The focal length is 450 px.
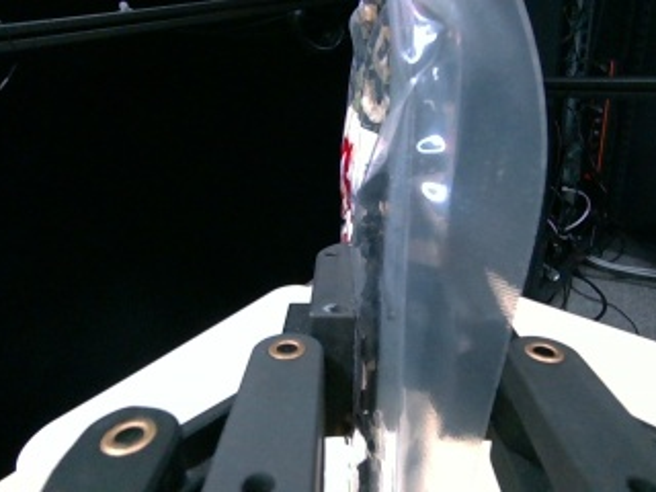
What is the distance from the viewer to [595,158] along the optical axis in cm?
158.2

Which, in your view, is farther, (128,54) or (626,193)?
(626,193)

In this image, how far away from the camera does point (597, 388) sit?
2.42 inches

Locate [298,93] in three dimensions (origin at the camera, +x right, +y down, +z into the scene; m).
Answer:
(-0.077, -0.403, 1.177)

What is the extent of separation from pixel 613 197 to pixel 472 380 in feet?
6.04

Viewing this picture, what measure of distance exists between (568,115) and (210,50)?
122.6cm

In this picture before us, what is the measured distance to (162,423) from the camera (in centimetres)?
6.1

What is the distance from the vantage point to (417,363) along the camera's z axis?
63 mm

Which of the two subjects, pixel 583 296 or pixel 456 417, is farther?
pixel 583 296

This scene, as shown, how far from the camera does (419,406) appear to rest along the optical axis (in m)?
0.07

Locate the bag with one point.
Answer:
(454, 236)

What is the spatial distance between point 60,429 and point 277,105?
958mm

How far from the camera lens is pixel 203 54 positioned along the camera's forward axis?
988mm

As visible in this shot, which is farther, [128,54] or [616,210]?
[616,210]

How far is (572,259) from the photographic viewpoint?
60.36 inches

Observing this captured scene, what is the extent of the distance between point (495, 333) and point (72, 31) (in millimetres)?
879

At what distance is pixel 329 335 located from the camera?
0.265ft

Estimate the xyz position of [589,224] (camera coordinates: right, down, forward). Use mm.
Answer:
(948, -78, 1574)
